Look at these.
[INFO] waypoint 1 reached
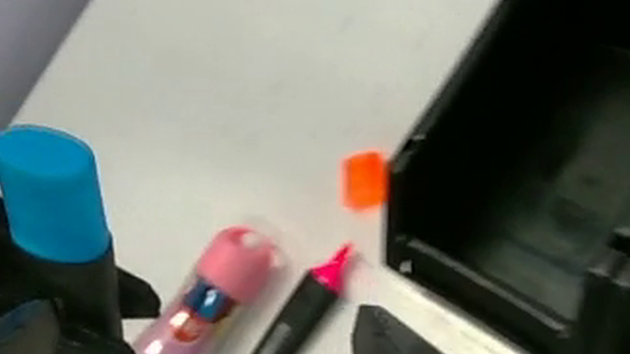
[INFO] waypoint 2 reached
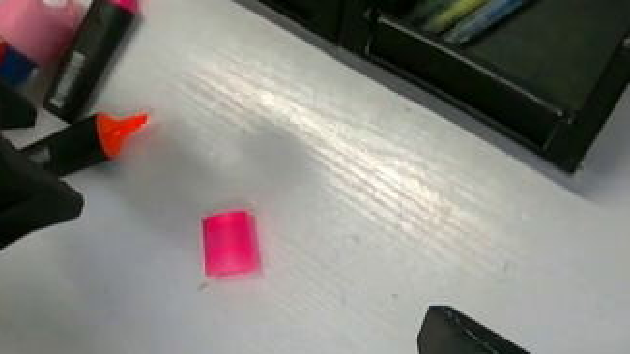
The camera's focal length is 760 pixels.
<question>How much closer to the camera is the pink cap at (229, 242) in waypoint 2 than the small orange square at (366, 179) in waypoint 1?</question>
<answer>8.9cm</answer>
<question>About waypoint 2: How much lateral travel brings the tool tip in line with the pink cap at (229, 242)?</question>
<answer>0.4cm to the right</answer>
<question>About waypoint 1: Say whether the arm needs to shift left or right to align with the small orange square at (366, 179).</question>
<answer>right</answer>
